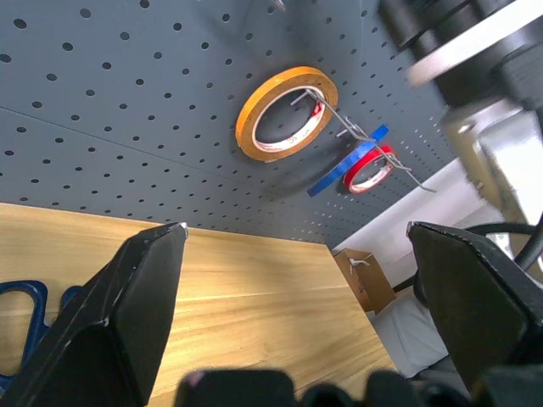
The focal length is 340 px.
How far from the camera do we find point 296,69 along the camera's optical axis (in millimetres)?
282

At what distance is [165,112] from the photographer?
0.268 metres

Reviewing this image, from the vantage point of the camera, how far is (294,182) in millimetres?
439

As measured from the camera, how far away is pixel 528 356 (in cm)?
6.1

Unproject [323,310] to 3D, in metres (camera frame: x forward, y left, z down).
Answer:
(0.516, -0.082, 0.162)

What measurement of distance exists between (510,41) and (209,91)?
0.667ft

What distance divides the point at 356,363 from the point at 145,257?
49.5 cm

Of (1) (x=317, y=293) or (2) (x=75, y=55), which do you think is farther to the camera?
(1) (x=317, y=293)

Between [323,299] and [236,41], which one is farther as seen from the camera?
[323,299]

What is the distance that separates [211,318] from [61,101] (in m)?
0.245

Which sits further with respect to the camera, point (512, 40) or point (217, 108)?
point (217, 108)

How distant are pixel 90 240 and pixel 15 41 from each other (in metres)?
0.179

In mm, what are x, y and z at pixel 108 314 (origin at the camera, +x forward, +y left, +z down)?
(61, 30, 20)

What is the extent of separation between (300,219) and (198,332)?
0.259 meters

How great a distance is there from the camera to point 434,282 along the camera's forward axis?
0.302 feet

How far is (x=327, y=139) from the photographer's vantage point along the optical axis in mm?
388

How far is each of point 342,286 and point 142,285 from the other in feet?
1.905

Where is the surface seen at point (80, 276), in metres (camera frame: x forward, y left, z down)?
(0.284, 0.163, 0.061)

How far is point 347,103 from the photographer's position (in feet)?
1.157

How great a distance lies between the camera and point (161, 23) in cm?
21.1

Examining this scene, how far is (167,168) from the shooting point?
32.3 cm

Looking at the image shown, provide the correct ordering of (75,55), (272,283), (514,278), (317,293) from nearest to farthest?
(514,278)
(75,55)
(272,283)
(317,293)

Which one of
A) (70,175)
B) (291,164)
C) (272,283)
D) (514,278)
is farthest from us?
(272,283)
